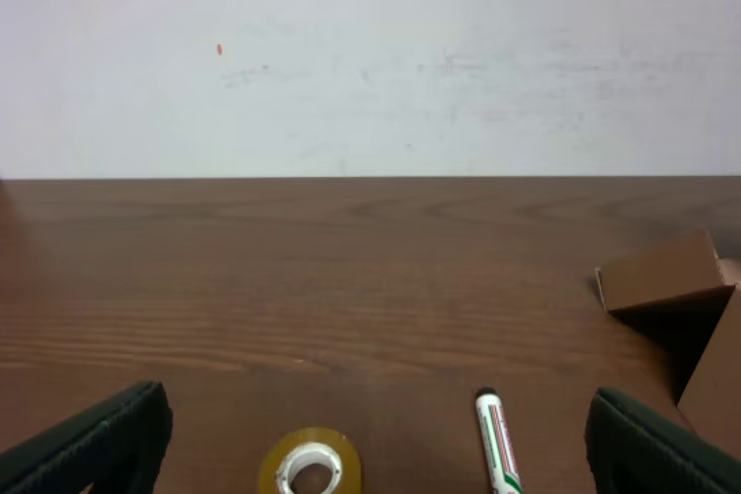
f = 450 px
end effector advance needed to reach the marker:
13.4 centimetres
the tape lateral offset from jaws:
left: 3.4 centimetres
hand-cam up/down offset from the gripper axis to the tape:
down: 13.7 centimetres
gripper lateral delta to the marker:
right: 7.0 centimetres
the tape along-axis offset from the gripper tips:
10.7 centimetres
